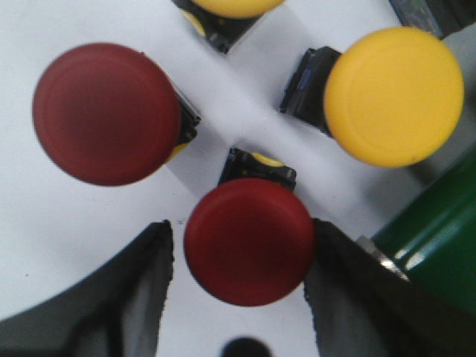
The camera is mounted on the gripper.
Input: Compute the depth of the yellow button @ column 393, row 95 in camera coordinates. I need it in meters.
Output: about 0.100 m
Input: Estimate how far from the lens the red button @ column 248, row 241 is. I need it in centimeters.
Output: about 10.5 cm
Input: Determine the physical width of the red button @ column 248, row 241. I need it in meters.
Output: about 0.038 m
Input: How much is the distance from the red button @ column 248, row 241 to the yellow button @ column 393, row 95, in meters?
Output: about 0.057 m
